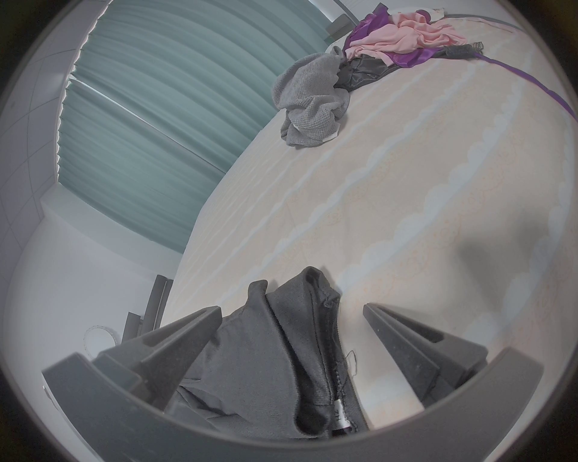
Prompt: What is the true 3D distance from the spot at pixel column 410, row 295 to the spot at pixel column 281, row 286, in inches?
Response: 4.1 in

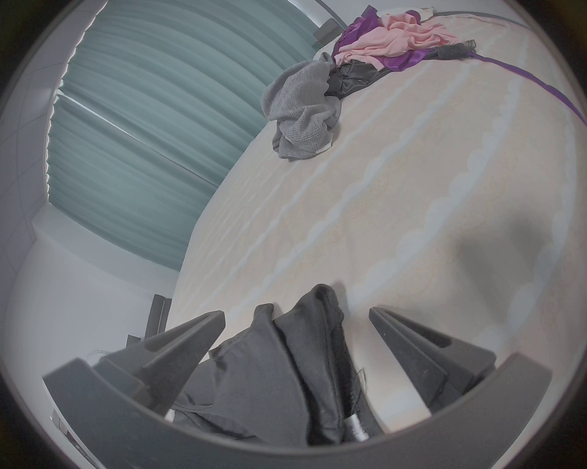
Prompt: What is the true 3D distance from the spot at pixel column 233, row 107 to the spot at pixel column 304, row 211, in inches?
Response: 56.2 in

